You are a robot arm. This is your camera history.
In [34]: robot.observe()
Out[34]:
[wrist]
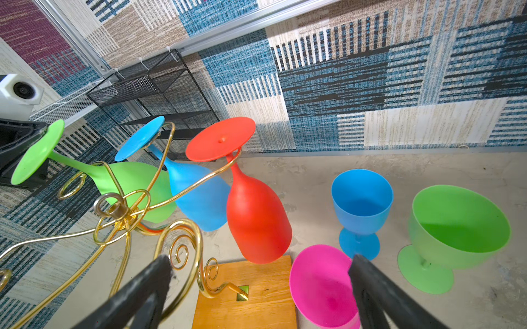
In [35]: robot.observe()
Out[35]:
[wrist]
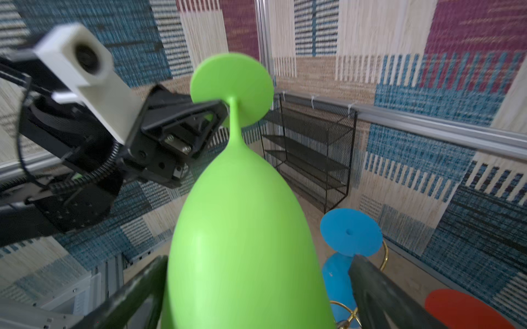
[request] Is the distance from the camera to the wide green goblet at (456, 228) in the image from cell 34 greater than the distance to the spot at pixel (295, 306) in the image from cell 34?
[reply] Nope.
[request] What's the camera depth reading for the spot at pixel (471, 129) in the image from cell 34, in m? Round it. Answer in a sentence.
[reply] The depth is 0.44 m.
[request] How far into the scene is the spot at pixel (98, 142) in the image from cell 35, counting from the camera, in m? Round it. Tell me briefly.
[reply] Approximately 0.22 m.
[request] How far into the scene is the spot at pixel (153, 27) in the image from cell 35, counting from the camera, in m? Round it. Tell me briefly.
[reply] Approximately 0.52 m.
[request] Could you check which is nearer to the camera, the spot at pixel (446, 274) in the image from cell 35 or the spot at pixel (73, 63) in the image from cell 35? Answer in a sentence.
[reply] The closer one is the spot at pixel (73, 63) in the image from cell 35.
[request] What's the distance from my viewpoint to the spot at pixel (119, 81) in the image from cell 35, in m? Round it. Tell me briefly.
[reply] 0.18 m.
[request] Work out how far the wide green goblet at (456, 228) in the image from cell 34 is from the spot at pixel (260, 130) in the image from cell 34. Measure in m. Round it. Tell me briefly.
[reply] About 0.52 m.
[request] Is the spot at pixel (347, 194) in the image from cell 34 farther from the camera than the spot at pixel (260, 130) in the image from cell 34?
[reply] Nope.
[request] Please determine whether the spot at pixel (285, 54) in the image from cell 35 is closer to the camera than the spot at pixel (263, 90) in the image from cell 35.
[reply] Nope.
